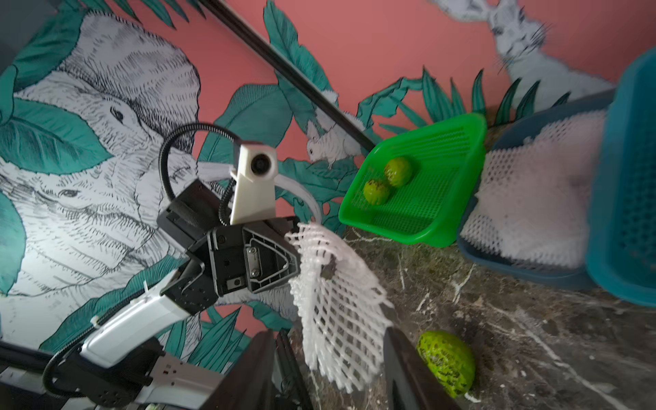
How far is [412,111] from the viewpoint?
0.63m

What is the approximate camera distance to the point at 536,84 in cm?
41.4

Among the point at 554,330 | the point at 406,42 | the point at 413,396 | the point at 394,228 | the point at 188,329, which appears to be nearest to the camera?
the point at 413,396

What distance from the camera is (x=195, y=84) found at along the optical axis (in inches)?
26.36

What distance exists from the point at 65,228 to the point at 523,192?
3.177 feet

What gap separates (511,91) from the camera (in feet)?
1.47

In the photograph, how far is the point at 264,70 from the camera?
74.3 cm

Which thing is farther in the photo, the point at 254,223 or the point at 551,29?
the point at 551,29

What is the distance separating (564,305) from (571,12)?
37.0 cm

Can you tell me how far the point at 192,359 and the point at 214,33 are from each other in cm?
94.6

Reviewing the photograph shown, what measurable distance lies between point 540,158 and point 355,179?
17.56 inches

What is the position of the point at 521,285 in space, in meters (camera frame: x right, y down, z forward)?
(0.278, 0.099, 0.323)

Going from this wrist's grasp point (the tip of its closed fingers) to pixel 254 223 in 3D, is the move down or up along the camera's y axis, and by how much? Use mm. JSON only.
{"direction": "up", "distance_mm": 38}

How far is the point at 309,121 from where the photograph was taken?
0.81 m

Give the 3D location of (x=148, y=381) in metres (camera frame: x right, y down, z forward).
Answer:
(-0.299, 0.270, 0.388)

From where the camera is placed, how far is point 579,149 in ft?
0.95

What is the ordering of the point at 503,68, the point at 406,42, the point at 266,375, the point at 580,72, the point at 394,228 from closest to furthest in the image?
the point at 266,375, the point at 580,72, the point at 503,68, the point at 406,42, the point at 394,228

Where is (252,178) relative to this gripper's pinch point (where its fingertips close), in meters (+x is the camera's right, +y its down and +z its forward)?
(-0.072, -0.080, 0.131)

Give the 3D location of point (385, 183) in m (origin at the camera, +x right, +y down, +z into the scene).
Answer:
(0.176, -0.071, 0.665)

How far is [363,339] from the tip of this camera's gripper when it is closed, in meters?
0.05

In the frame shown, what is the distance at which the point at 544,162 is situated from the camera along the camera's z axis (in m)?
0.31

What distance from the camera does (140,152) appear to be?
2.073ft

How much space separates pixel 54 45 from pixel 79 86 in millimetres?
90

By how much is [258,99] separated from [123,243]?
55.3cm

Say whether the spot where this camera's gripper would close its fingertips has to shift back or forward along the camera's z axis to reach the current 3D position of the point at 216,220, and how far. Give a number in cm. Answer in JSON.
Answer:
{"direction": "forward", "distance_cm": 19.0}

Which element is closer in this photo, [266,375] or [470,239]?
[266,375]

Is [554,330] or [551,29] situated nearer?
[554,330]
